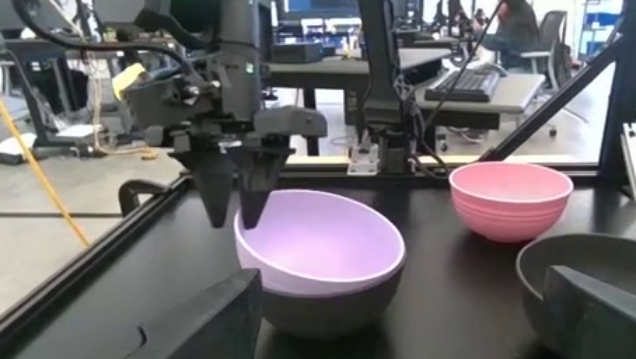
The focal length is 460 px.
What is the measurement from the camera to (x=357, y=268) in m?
0.42

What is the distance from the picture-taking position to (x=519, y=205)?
19.50 inches

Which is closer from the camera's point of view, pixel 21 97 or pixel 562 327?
pixel 562 327

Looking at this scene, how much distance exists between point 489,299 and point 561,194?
0.527 feet

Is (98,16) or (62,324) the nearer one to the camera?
(98,16)

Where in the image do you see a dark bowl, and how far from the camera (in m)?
(320, 316), 0.340 m

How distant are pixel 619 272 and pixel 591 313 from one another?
38.4 centimetres

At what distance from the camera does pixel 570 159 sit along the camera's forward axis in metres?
0.79

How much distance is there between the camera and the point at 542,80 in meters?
1.31

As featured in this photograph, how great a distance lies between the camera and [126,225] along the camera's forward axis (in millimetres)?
640

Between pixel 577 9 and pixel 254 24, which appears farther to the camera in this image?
pixel 577 9

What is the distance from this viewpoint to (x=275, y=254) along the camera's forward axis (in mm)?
416

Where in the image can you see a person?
(517, 18)

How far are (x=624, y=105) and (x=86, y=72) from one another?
14.551 feet

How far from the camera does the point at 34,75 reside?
13.397 ft

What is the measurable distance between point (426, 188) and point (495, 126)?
442 millimetres

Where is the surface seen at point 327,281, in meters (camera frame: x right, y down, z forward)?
(0.007, 0.073, 0.323)

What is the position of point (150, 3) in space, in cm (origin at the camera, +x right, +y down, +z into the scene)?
(-11.4, -12.0, 33.3)

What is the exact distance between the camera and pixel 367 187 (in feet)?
2.49
